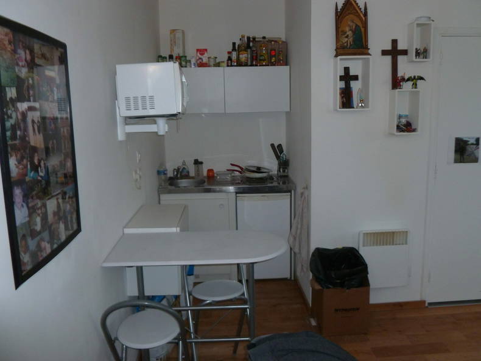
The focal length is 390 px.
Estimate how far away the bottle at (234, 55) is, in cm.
358.0
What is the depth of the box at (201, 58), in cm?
356.1
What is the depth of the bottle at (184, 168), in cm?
385.4
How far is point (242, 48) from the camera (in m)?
3.581
